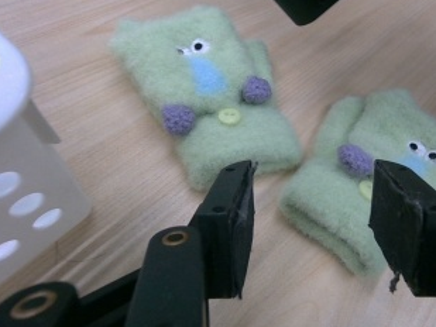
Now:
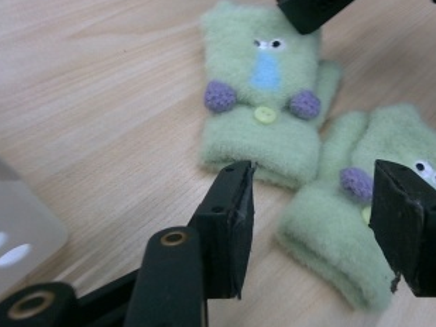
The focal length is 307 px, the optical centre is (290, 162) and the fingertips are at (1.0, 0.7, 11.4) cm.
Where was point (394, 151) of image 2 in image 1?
[388, 132]
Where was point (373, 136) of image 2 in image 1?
[368, 118]
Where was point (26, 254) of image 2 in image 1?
[57, 219]
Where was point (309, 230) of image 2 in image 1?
[310, 200]
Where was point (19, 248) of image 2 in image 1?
[53, 212]
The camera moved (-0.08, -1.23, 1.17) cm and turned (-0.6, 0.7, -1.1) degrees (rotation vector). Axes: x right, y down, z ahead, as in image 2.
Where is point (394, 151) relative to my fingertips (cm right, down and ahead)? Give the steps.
Same point in image 1: (388, 132)
Lens distortion: small
Corrected for the turn = (388, 132) rotated by (0.6, -0.7, 1.1) degrees = (385, 131)
Shift in y = 131 − 151 = -20 px
Pixels from centre = 131 − 162 = -31 px
Depth = (focal length × move down − pixels from centre × move ahead) / shift = (307 × (-1.23) − (-31) × 1.17) / (-20) = (-377.61 − (-36.27)) / (-20) = -341.34 / (-20) = 17.1 cm
Right of the camera = (x − centre x) × depth / focal length = (394 − 290) × 17.1 / 307 = 5.8 cm
Down from the camera = (y − centre y) × depth / focal length = (151 − 162) × 17.1 / 307 = -0.6 cm
From the fingertips = (right, down, depth) − fingertips = (5.8, -0.6, 17.1) − (1.0, 0.7, 11.4) = (4.8, -1.3, 5.7) cm
Is that point where the fingertips would close? no
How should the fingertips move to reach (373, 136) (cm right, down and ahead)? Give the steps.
Same point in image 1: (368, 118)
Lens distortion: small
Corrected for the turn = (368, 118) rotated by (0.6, -0.7, 1.1) degrees = (365, 116)
Shift in y = 116 − 136 = -20 px
Pixels from centre = 116 − 162 = -46 px
Depth = (focal length × move down − pixels from centre × move ahead) / shift = (307 × (-1.23) − (-46) × 1.17) / (-20) = (-377.61 − (-53.82)) / (-20) = -323.79 / (-20) = 16.2 cm
Right of the camera = (x − centre x) × depth / focal length = (373 − 290) × 16.2 / 307 = 4.4 cm
Down from the camera = (y − centre y) × depth / focal length = (136 − 162) × 16.2 / 307 = -1.4 cm
From the fingertips = (right, down, depth) − fingertips = (4.4, -1.4, 16.2) − (1.0, 0.7, 11.4) = (3.4, -2.1, 4.8) cm
Is that point where the fingertips would close? no
